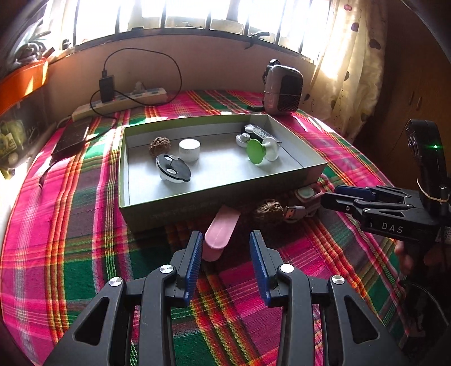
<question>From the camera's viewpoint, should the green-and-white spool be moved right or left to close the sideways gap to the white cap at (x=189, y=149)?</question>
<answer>left</answer>
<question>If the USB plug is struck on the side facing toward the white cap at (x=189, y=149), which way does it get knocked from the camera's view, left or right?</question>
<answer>right</answer>
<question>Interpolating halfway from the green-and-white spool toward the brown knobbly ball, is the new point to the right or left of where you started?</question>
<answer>left</answer>
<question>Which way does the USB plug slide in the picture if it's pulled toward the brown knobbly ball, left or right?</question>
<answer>left</answer>
